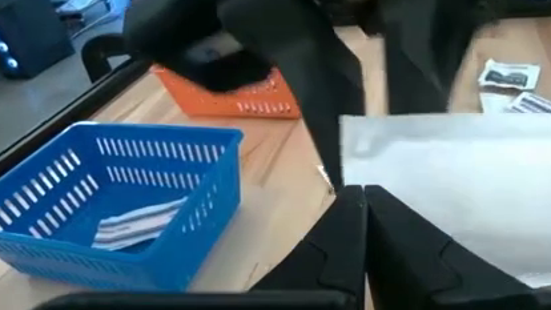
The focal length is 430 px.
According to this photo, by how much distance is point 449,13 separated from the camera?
128 millimetres

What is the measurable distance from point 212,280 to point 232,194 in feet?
0.192

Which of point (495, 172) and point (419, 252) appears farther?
point (495, 172)

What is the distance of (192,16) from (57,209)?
0.775 ft

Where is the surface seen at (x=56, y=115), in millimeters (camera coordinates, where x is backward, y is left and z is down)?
(-486, 231, -43)

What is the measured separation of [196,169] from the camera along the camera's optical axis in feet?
1.084

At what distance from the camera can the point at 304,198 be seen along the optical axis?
314 mm

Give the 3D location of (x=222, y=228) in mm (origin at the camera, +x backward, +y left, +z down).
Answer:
(-302, 35, 49)

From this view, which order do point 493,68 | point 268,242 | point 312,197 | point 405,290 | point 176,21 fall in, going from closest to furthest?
point 405,290 < point 176,21 < point 268,242 < point 312,197 < point 493,68

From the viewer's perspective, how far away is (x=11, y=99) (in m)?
2.912

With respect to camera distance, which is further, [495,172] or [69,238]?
[69,238]

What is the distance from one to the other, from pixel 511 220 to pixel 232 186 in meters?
0.210

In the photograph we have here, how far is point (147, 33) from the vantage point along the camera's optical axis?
0.173 m

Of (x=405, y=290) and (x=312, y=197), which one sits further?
(x=312, y=197)

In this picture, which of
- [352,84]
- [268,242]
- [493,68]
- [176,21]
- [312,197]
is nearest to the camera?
[352,84]

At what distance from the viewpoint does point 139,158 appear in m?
0.350

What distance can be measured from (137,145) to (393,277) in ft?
0.979

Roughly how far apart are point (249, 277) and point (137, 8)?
166mm

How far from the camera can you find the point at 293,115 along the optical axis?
40.2 centimetres

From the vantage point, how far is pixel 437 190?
11.5cm

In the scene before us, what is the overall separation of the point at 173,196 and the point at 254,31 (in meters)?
0.226

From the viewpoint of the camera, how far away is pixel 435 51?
122 mm

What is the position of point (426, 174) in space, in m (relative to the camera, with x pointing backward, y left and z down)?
(-0.116, -0.042, 0.006)
